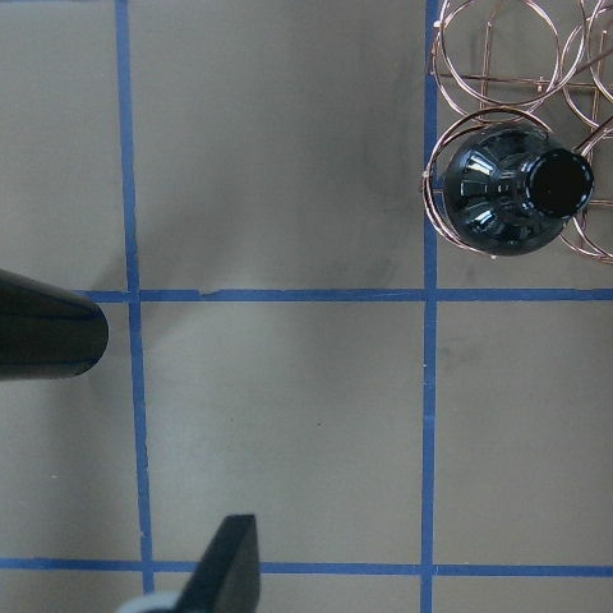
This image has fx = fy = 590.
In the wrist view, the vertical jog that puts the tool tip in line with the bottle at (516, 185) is 10 cm up.
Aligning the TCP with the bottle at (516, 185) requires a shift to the right.
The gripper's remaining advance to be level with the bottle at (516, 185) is 8 cm.
